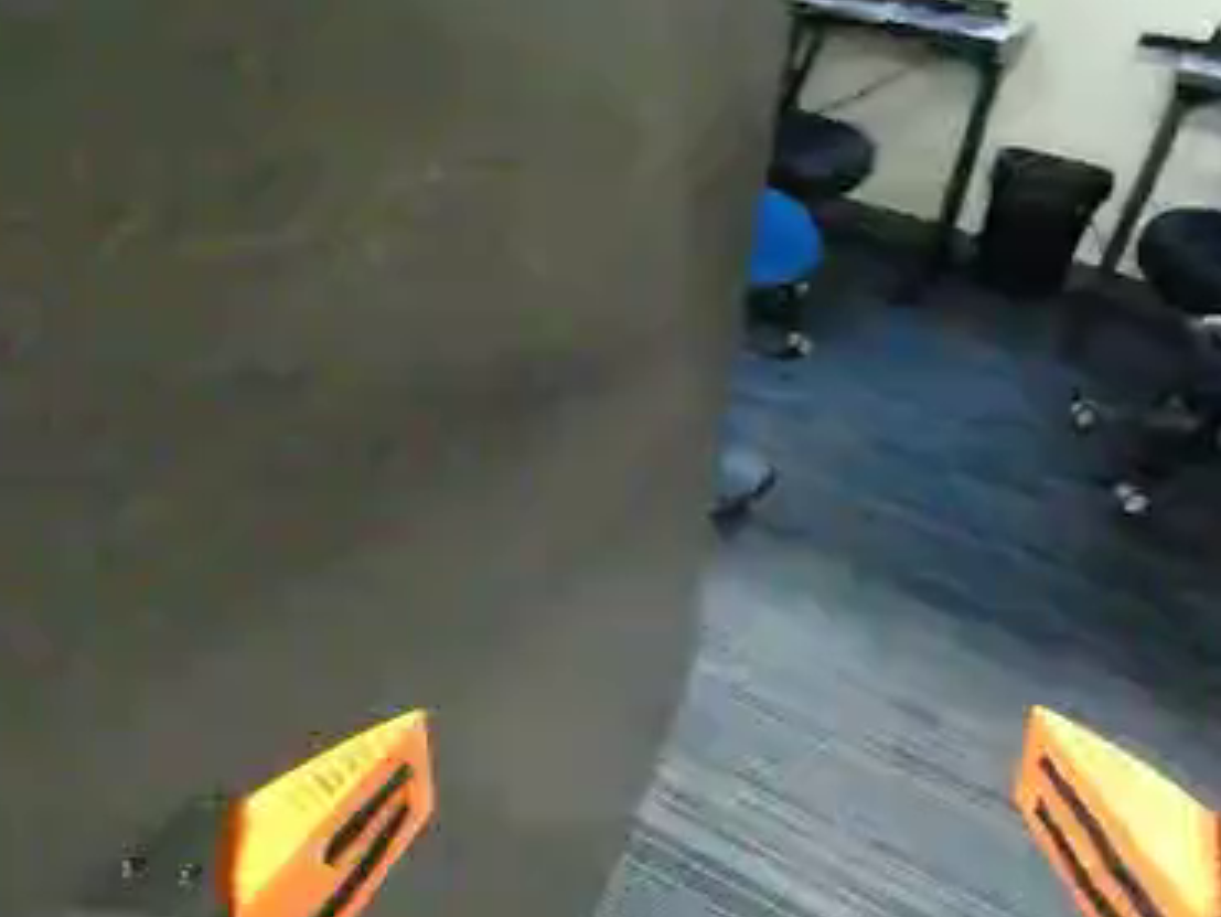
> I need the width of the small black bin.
~31 cm
